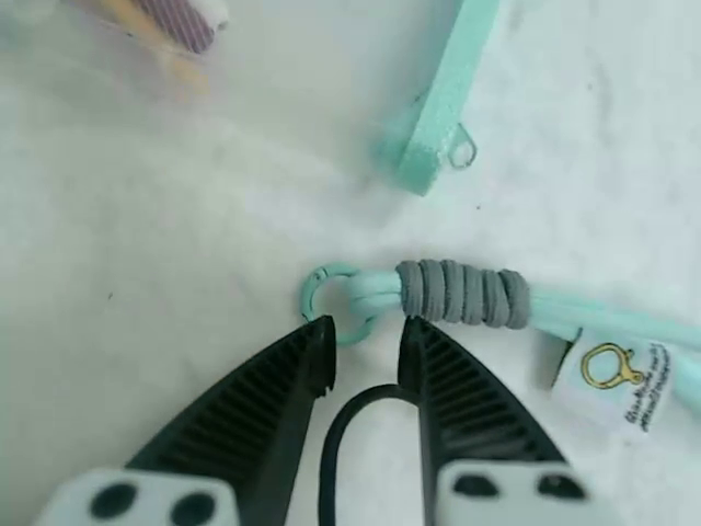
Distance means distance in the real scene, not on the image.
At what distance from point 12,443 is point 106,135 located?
10.1 centimetres

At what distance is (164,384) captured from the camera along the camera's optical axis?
155 mm

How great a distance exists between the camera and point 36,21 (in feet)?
0.536

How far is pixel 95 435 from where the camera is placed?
153 millimetres

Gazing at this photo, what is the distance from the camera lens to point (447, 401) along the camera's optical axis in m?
0.102

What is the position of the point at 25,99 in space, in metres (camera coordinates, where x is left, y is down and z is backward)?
(0.110, -0.054, -0.162)

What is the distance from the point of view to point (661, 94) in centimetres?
17.2

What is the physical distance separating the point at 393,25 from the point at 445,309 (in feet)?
0.319

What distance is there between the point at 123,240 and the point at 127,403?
0.169 feet

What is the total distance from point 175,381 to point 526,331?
113 millimetres

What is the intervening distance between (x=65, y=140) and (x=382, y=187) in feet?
0.343

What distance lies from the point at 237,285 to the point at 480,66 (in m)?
0.109

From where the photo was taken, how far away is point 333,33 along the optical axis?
0.548ft

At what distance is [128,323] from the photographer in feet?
0.514

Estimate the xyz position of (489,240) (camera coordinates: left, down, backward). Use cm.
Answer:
(-4.2, -0.8, -16.4)

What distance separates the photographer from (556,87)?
0.170 meters

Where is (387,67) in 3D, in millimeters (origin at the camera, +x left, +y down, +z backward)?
(-9, -66, -167)

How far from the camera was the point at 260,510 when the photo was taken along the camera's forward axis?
0.277 ft
